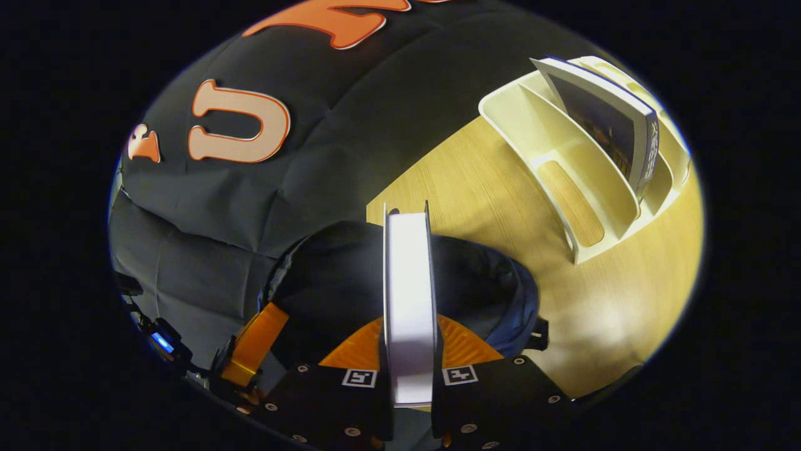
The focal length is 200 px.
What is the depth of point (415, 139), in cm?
48.5
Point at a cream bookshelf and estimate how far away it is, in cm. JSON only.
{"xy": [563, 175], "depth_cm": 24.6}
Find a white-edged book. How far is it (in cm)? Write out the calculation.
Pixel: (407, 300)
Endpoints: (382, 308), (436, 304)
Apparent size = sqrt((436 - 382)**2 + (308 - 304)**2) = 54 px
Real size ~ 3.4 cm
Distance from the camera = focal length * real size / apparent size = 200 * 3.4 / 54 = 12.6 cm
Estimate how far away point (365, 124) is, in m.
0.41
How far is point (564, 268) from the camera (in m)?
0.22
